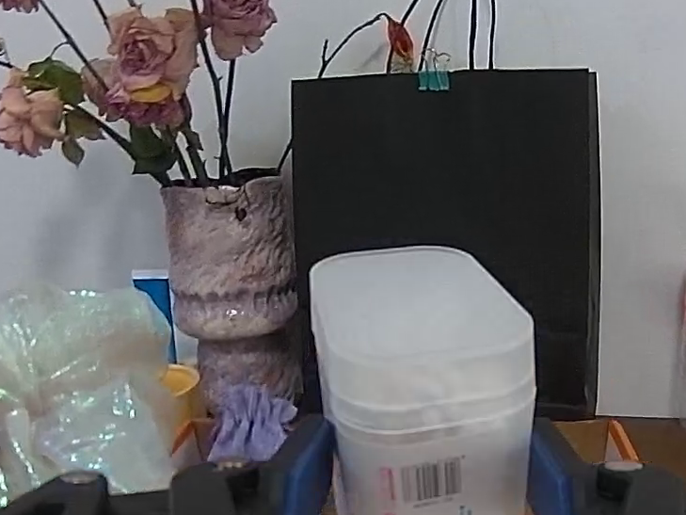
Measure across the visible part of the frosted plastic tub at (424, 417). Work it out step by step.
True span: about 3.5 cm
Edges: (336, 440), (531, 430)
Apparent span = sqrt((531 - 336)^2 + (440 - 430)^2) = 195 px
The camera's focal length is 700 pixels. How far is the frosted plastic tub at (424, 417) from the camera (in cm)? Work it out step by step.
Depth = focal length * true span / apparent span = 700 * 3.5 / 195 = 12.6 cm
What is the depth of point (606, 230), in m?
0.640
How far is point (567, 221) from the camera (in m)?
0.513
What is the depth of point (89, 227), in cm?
82.3
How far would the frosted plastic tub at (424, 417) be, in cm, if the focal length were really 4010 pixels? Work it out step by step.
Depth = focal length * true span / apparent span = 4010 * 3.5 / 195 = 72.0 cm
